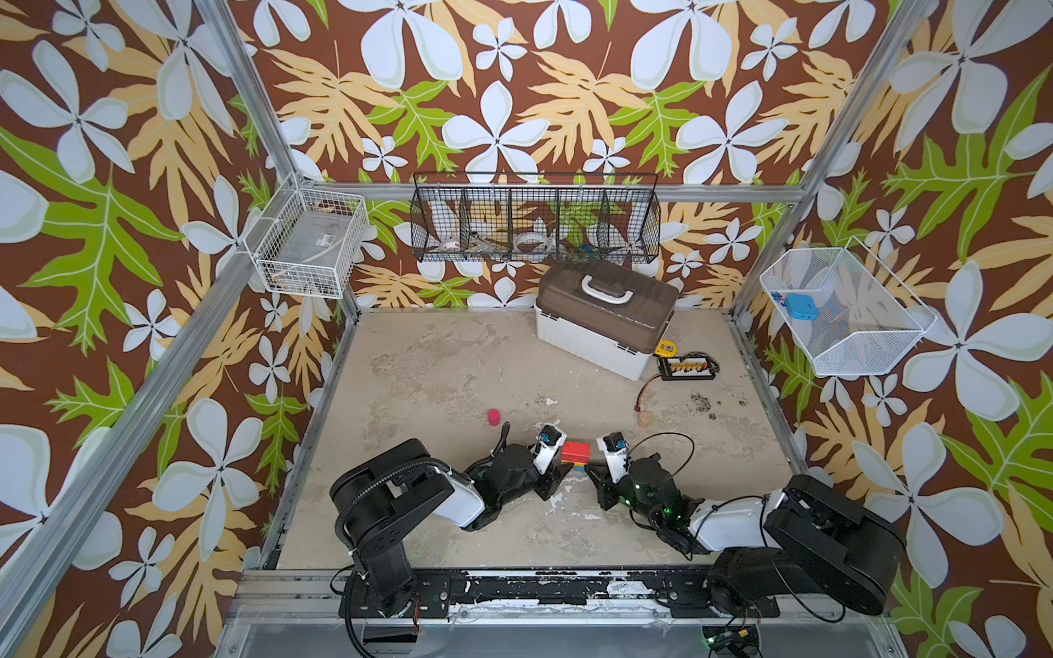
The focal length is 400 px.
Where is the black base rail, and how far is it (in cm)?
(684, 593), 75.5 cm
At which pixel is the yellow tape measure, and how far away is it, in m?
(666, 348), 1.112 m
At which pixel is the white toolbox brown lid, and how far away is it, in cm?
(609, 316), 96.4 cm
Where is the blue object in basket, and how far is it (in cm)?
(802, 306), 87.2 cm
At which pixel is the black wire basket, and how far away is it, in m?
(463, 216), 0.980 m
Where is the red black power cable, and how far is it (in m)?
(637, 408), 1.009 m
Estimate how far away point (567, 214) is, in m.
0.973
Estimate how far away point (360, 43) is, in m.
0.735
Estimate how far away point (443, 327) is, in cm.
119.3
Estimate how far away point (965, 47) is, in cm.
61.9
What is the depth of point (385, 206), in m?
0.996
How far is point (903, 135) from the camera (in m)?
0.723
